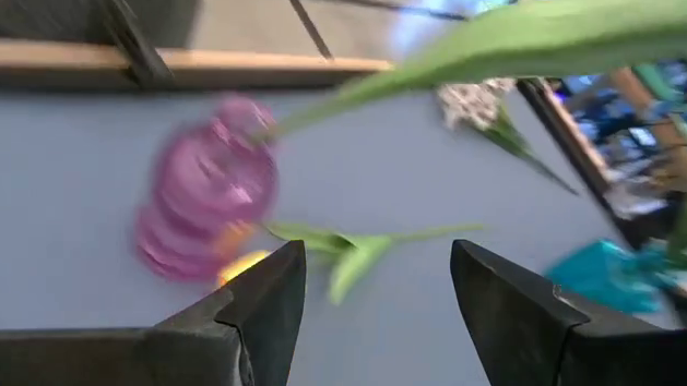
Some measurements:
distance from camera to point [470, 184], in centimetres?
46.0 cm

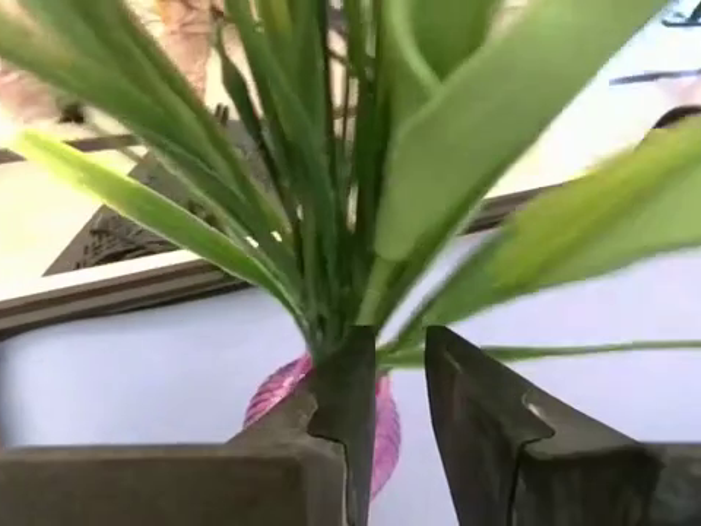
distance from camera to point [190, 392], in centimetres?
26.6 cm

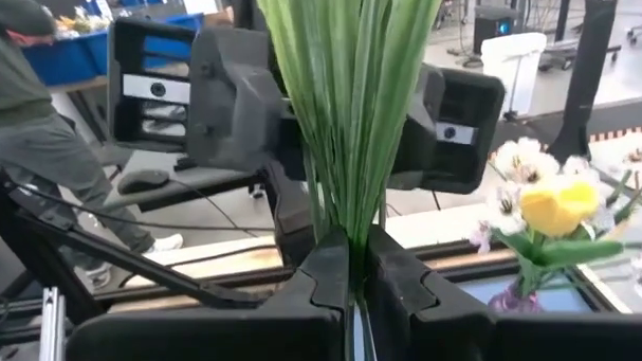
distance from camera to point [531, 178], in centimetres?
22.6 cm

